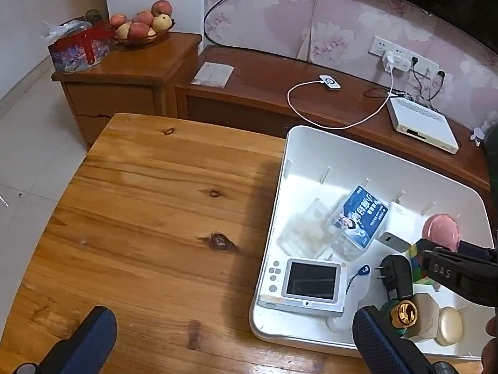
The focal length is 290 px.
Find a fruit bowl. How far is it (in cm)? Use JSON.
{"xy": [146, 39], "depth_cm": 84.0}
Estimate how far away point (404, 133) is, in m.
0.890
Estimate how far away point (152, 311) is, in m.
0.284
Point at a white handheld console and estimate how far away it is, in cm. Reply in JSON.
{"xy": [294, 284], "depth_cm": 27.8}
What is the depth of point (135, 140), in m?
0.399
